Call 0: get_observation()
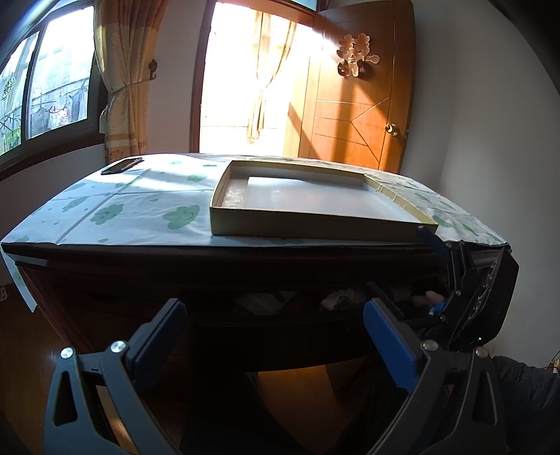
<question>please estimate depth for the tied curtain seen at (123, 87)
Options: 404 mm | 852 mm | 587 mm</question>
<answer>587 mm</answer>
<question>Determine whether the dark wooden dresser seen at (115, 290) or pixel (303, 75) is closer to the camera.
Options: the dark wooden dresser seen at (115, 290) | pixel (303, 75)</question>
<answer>the dark wooden dresser seen at (115, 290)</answer>
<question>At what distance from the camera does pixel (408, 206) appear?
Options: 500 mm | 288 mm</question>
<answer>288 mm</answer>
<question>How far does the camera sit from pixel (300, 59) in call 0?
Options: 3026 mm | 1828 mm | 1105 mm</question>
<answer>1105 mm</answer>
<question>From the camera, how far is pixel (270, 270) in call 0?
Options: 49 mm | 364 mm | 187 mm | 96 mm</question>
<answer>187 mm</answer>
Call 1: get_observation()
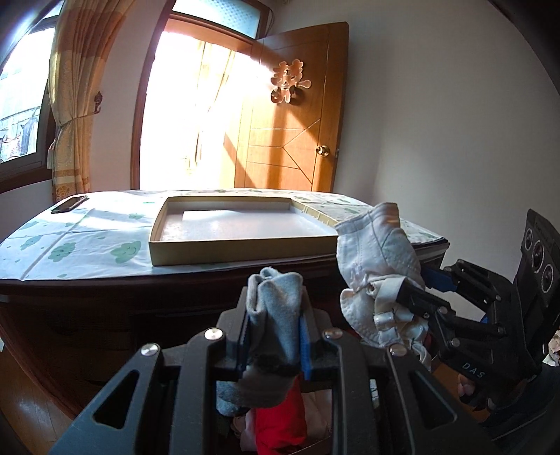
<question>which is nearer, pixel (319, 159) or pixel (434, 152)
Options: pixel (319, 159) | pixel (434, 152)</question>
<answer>pixel (434, 152)</answer>
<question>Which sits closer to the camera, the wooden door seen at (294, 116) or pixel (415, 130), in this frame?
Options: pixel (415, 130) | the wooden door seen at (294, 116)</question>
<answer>pixel (415, 130)</answer>
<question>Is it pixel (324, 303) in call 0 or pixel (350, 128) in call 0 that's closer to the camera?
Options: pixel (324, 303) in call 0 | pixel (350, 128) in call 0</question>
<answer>pixel (324, 303) in call 0</answer>
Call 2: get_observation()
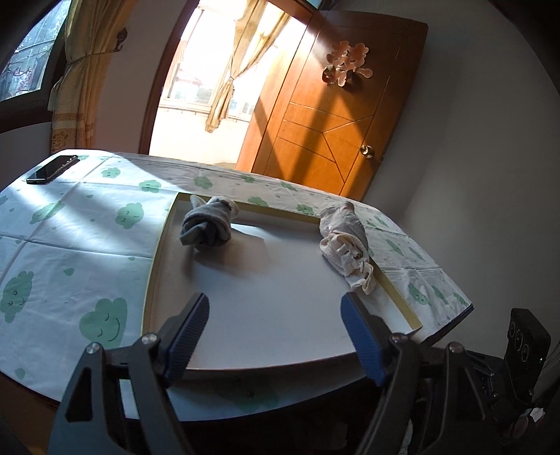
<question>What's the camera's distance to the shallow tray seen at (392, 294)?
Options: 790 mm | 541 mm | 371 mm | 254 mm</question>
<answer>254 mm</answer>
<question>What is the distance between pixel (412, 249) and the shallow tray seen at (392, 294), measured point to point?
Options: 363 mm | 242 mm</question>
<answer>363 mm</answer>
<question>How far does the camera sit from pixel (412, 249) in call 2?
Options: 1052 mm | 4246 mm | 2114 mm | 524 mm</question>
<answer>524 mm</answer>
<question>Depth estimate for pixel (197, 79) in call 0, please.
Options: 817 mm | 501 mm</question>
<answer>817 mm</answer>
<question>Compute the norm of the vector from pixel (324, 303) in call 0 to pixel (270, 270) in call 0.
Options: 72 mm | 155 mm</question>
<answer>72 mm</answer>
